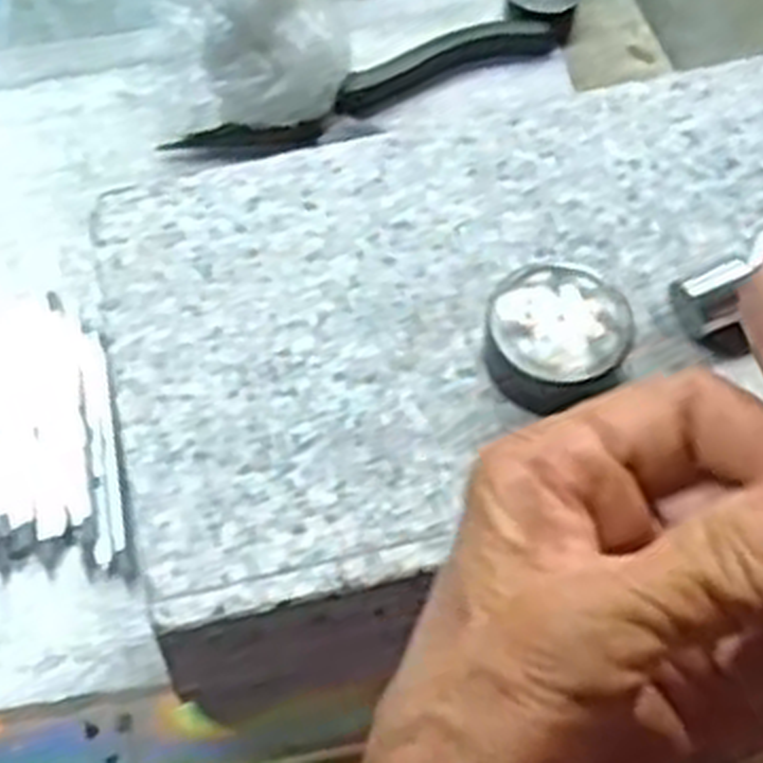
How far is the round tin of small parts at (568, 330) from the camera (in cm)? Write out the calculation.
Edge pixels: (547, 262), (547, 416)
Real size ~ 4.2 cm
Size in the image = 416 - 262 = 154 px
Focal length ~ 1260 px
Distance from the camera = focal length * real size / size in the image = 1260 * 4.2 / 154 = 34.4 cm
